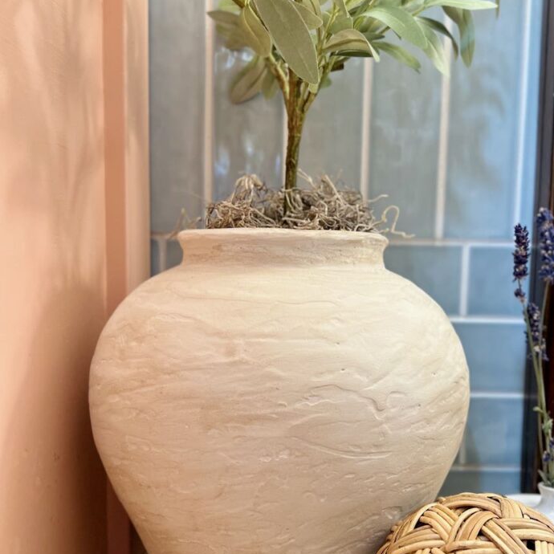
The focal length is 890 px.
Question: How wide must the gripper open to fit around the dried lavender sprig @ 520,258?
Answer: 1.2 cm.

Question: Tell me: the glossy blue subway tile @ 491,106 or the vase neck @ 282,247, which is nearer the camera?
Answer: The vase neck.

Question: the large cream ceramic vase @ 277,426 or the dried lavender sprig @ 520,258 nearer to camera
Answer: The large cream ceramic vase.

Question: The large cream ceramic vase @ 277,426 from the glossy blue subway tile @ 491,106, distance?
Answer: 40.7 cm.

